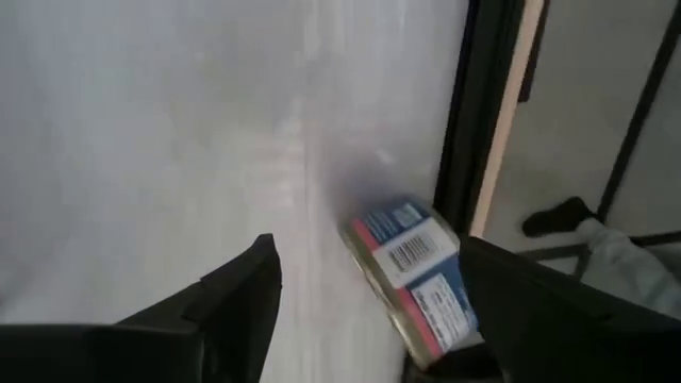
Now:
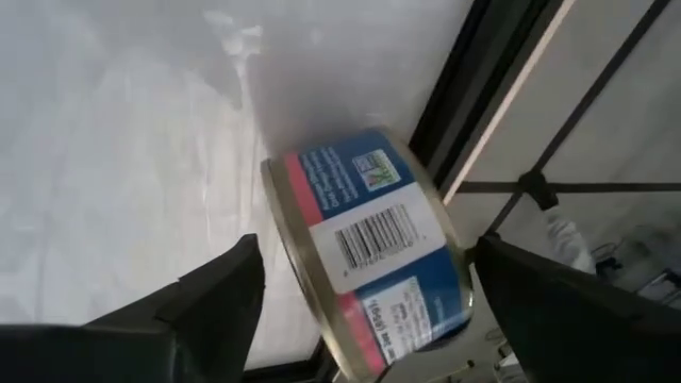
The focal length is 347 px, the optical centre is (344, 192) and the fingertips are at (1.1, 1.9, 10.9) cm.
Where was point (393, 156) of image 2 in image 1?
[417, 209]
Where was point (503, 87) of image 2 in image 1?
[484, 156]
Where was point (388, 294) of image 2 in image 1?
[426, 286]
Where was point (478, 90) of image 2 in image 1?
[468, 161]
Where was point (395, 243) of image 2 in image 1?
[425, 254]
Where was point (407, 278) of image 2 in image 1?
[436, 274]
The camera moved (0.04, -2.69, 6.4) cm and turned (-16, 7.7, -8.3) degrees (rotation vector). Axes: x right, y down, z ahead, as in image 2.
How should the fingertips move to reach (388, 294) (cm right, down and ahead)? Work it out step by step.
In image 1: (426, 286)
Lens distortion: small
Corrected for the turn = (426, 286) rotated by (16, -7.7, 8.3) degrees = (369, 193)
Parallax in y = 193 - 294 = -101 px
Pixels from centre = 193 - 192 = 1 px
Depth = (focal length · move down - pixels from centre · move ahead) / parallax = (347 · (-2.69) - 1 · 6.4) / (-101) = (-933.43 - 6.4) / (-101) = -939.83 / (-101) = 9.3 cm
Right of the camera = (x - centre x) · depth / focal length = (388 - 344) · 9.3 / 347 = 1.2 cm
Down from the camera = (y - centre y) · depth / focal length = (294 - 192) · 9.3 / 347 = 2.7 cm
Offset = (right, down, depth) - fingertips = (1.2, 2.7, 9.3) - (1.1, 1.9, 10.9) = (0.1, 0.8, -1.6) cm
Between the fingers? yes
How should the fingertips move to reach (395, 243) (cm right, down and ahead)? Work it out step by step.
In image 1: (425, 254)
Lens distortion: small
Corrected for the turn = (425, 254) rotated by (16, -7.7, 8.3) degrees = (374, 164)
Parallax in y = 164 - 243 = -79 px
Pixels from centre = 164 - 192 = -28 px
Depth = (focal length · move down - pixels from centre · move ahead) / parallax = (347 · (-2.69) - (-28) · 6.4) / (-79) = (-933.43 - (-179.2)) / (-79) = -754.23 / (-79) = 9.5 cm
Right of the camera = (x - centre x) · depth / focal length = (395 - 344) · 9.5 / 347 = 1.4 cm
Down from the camera = (y - centre y) · depth / focal length = (243 - 192) · 9.5 / 347 = 1.4 cm
Offset = (right, down, depth) - fingertips = (1.4, 1.4, 9.5) - (1.1, 1.9, 10.9) = (0.3, -0.5, -1.4) cm
Between the fingers? yes
